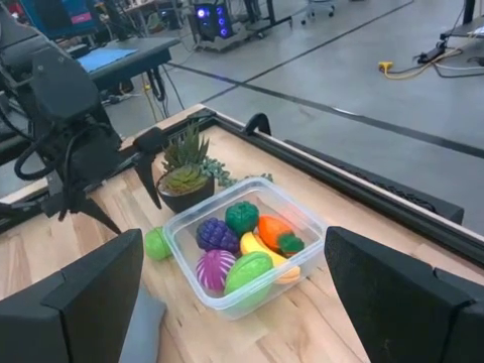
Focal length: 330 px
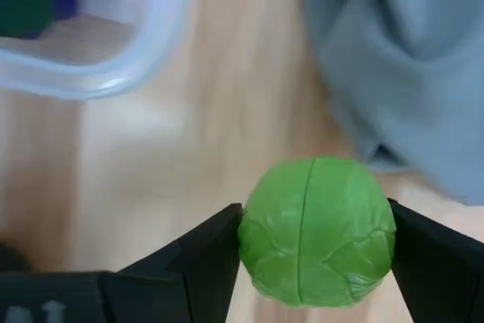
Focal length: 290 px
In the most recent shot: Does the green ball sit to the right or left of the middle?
right
